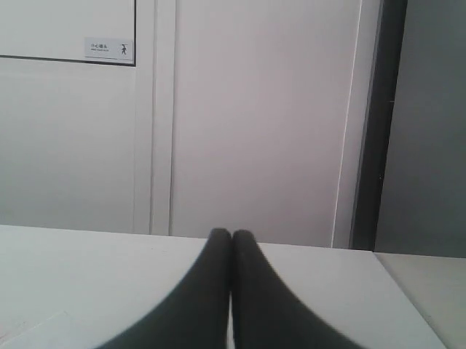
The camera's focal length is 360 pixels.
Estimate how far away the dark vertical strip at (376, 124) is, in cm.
84.0
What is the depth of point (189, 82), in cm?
92.6
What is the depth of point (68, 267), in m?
0.61
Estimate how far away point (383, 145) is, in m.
0.88
